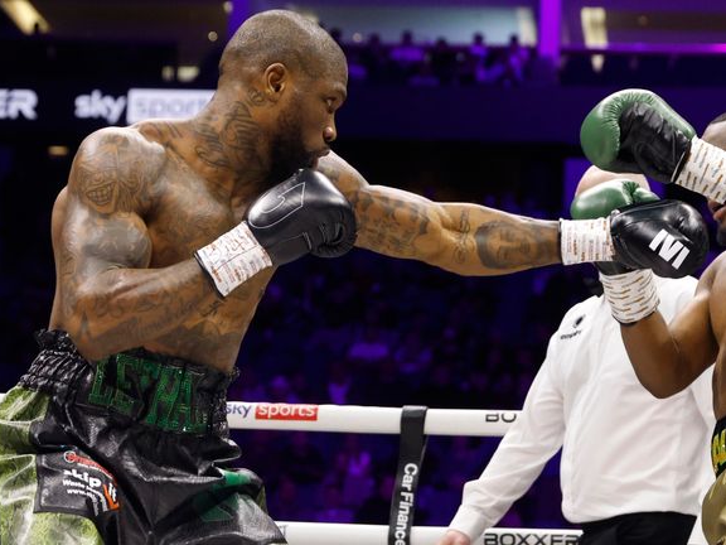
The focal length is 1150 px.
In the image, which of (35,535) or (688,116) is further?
(688,116)

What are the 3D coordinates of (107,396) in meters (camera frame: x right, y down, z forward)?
(-0.44, 0.22, 2.01)

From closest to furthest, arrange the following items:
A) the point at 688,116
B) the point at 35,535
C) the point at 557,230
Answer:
the point at 35,535
the point at 557,230
the point at 688,116

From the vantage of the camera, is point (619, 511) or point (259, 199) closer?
point (259, 199)

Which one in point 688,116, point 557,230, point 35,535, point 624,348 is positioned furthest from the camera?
point 688,116

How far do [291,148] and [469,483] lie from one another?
3.68 ft

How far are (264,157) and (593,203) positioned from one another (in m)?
0.68

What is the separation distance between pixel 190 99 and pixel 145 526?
19.9 ft

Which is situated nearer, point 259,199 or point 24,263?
point 259,199

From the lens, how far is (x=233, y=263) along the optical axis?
1893 millimetres

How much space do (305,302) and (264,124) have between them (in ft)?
19.4

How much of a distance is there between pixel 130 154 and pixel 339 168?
0.46 m

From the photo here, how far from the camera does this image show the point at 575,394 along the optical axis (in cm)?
283

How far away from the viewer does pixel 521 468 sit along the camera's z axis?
288 centimetres

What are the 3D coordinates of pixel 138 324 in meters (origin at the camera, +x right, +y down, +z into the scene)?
(-0.37, 0.08, 1.87)

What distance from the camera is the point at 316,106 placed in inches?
84.3

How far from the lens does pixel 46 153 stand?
948 centimetres

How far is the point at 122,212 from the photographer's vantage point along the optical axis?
77.6 inches

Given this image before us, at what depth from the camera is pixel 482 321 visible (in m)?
7.89

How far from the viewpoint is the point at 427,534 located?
2.75 m

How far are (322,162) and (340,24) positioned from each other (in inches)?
379

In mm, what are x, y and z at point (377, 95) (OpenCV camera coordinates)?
(103, -1255, 8132)

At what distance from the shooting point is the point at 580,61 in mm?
9218
